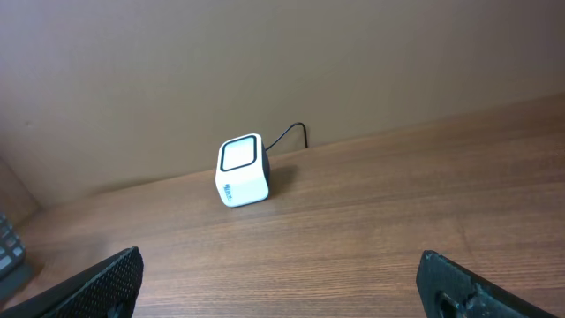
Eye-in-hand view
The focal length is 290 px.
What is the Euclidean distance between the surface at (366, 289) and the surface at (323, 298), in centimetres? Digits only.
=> 4.5
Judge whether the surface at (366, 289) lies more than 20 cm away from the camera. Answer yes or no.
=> yes
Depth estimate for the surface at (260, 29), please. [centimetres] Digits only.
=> 54.3
